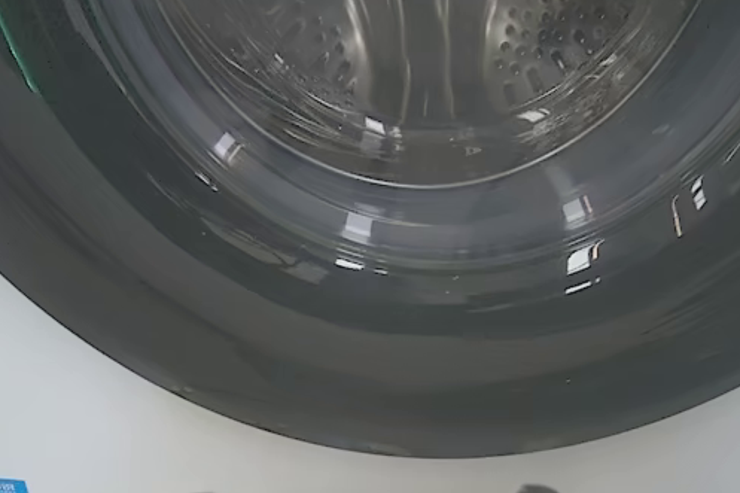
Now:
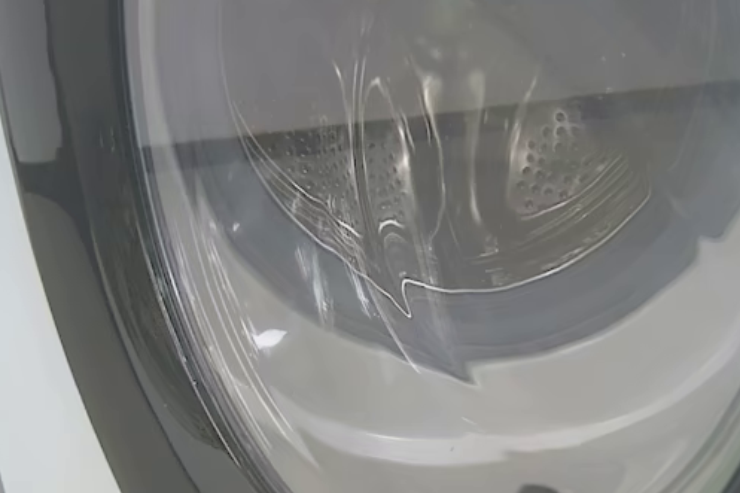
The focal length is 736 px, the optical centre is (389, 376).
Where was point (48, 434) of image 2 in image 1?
out of view
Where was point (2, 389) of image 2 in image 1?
out of view
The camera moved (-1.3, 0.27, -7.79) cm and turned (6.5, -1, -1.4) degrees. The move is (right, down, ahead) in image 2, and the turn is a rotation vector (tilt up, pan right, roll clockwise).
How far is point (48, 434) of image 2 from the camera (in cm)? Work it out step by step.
Same point in image 1: out of view, so can't triangulate
Depth ≈ 45.1 cm
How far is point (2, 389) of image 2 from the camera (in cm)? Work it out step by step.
Same point in image 1: out of view, so can't triangulate
Depth ≈ 43.5 cm
